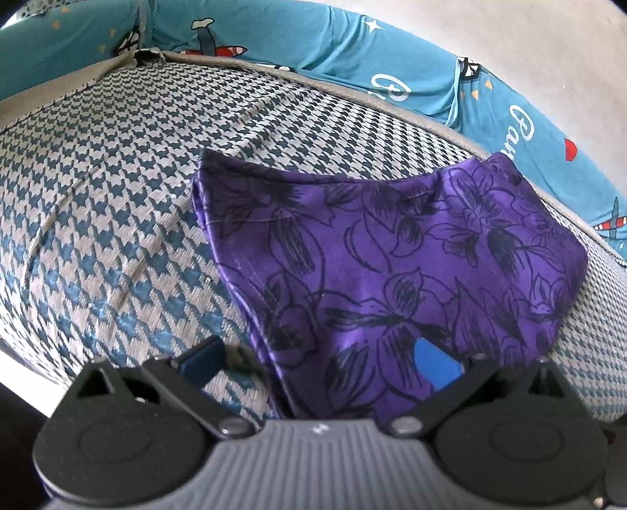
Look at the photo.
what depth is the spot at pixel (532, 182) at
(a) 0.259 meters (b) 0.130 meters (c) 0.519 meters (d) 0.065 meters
c
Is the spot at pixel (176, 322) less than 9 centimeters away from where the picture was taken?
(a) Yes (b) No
b
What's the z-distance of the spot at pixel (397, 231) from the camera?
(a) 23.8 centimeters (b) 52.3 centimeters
a
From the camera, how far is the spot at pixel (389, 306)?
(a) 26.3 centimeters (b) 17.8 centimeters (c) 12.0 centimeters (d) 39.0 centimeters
b
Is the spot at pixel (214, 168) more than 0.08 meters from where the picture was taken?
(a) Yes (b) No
a
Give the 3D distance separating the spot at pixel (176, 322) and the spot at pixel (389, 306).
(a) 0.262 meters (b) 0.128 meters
b
